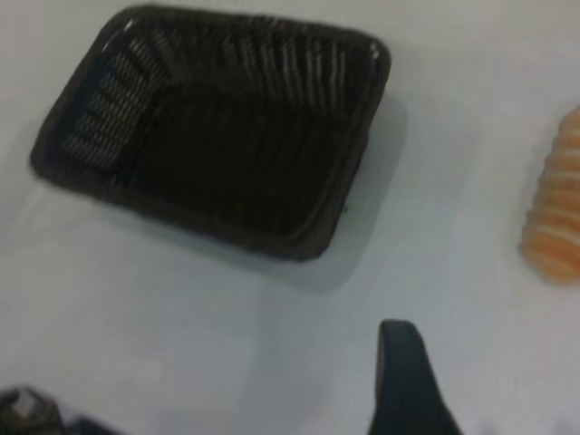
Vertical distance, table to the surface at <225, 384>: 0 inches.
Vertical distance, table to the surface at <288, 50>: 3 inches.
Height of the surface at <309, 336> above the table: 0 inches.
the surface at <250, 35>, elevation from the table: 4 inches.
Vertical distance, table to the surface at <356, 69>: 3 inches.
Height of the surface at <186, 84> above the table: 1 inch.
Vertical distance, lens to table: 18 inches.
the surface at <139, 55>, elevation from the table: 3 inches.
